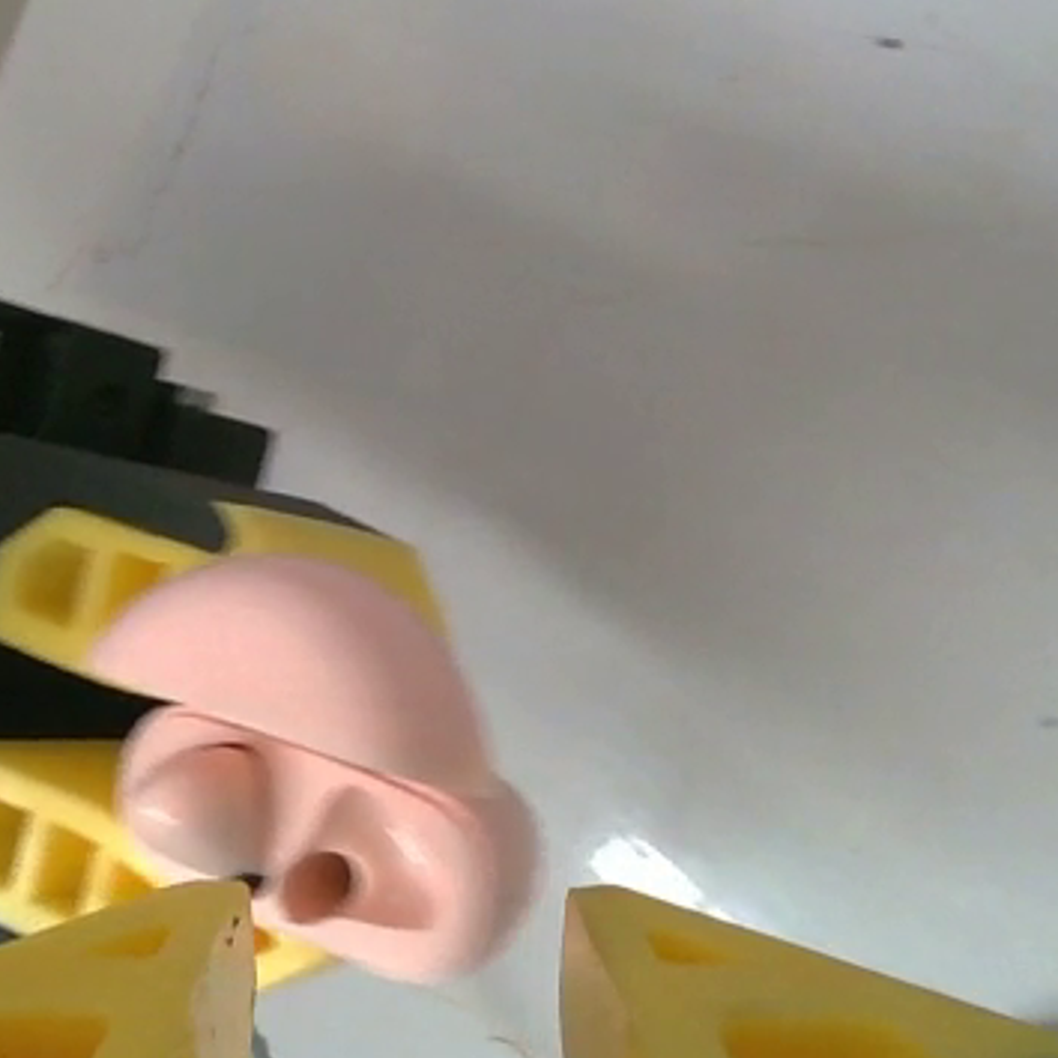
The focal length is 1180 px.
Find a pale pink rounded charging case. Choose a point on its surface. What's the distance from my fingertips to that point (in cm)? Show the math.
Where the fingertips would meet: at (408, 938), depth ≈ 9.4 cm
Pale pink rounded charging case: at (354, 727), depth ≈ 10.7 cm
Ahead = object depth − fingertip depth = 10.7 − 9.4 = 1.3 cm
Right of the fingertips ≈ -0.5 cm
Down from the fingertips ≈ -1.4 cm
Straight-line distance = √(ahead² + right² + down²) = √(1.3² + (-0.5)² + (-1.4)²) = 2.0 cm
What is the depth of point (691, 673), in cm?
25.3
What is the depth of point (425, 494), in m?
0.320
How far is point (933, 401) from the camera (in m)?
0.227
